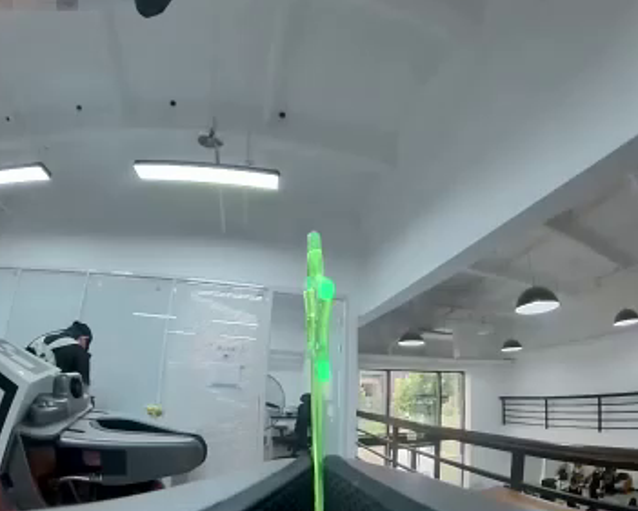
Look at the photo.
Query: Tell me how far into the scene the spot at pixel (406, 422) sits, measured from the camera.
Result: Around 2.02 m.
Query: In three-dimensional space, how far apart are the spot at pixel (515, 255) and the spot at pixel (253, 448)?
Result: Around 5.09 m.
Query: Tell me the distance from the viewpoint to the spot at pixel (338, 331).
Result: Around 3.24 m.
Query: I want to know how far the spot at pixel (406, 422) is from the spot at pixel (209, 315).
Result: Around 2.34 m.
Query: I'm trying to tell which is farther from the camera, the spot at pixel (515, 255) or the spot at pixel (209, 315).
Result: The spot at pixel (515, 255).
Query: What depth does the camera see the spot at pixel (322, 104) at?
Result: Around 2.68 m.
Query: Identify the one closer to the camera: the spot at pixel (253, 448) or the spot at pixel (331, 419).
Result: The spot at pixel (253, 448).
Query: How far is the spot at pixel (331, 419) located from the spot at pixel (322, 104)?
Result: Around 3.43 m.
